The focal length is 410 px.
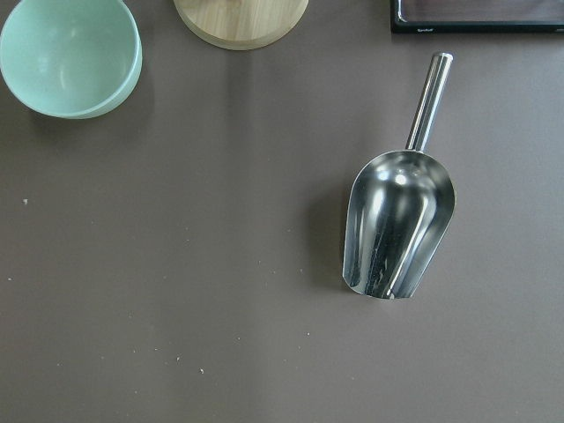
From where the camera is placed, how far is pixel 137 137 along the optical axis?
43.1 cm

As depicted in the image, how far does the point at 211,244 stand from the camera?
420 mm

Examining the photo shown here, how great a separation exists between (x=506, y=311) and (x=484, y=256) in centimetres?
5.8

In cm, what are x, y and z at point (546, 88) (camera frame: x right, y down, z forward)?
(27.7, -12.8, 42.6)

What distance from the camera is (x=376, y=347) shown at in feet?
1.34

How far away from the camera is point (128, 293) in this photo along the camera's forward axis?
41.8 centimetres

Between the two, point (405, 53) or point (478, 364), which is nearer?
point (478, 364)

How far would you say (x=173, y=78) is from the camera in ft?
1.43

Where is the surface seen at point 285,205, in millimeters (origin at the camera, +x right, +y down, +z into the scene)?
(3, -5, 422)

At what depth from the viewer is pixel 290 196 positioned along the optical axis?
1.386 feet

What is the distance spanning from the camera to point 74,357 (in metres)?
0.41

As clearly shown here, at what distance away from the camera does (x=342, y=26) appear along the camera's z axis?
0.44 m

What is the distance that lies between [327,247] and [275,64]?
201mm

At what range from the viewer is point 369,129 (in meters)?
0.43

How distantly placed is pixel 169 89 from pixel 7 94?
0.18 meters

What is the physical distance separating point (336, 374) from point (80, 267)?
283 millimetres

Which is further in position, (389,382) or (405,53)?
(405,53)

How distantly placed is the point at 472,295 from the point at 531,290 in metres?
0.06

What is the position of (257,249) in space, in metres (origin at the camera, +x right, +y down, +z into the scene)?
(-0.026, 0.041, 0.418)

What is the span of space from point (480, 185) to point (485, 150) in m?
0.04
